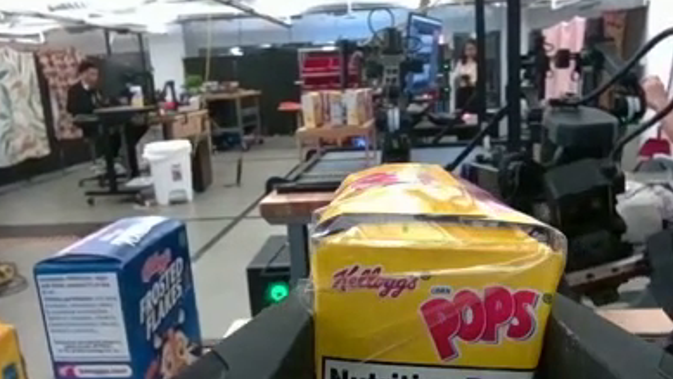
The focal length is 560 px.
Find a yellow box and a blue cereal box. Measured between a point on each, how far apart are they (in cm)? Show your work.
Yellow box: at (435, 265), depth ~ 8.7 cm
Blue cereal box: at (116, 291), depth ~ 24.2 cm
Offset across the image ~ 12.4 cm
Depth offset = 24.2 - 8.7 = 15.5 cm
Distance = sqrt(offset across the image**2 + depth offset**2) = sqrt(12.4**2 + 15.5**2) = 19.8 cm
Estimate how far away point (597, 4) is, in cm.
543.7
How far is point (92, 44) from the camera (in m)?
5.828
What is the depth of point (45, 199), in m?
5.662
